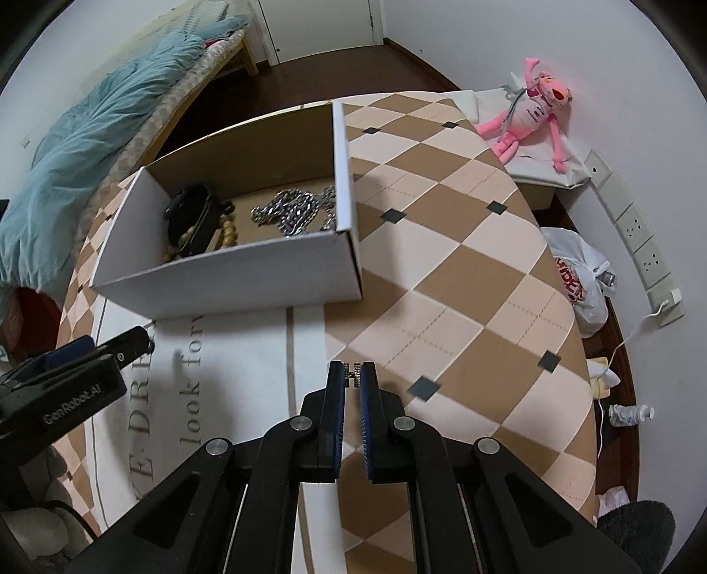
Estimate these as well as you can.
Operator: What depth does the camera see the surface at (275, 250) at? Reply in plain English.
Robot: Looks like 11.0 centimetres.
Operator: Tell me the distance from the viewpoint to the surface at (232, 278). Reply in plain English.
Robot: 12.8 centimetres, roughly.
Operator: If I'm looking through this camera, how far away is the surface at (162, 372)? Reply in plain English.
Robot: I'd estimate 16.5 centimetres.
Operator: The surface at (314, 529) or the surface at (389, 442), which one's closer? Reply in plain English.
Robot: Pretty sure it's the surface at (389, 442).
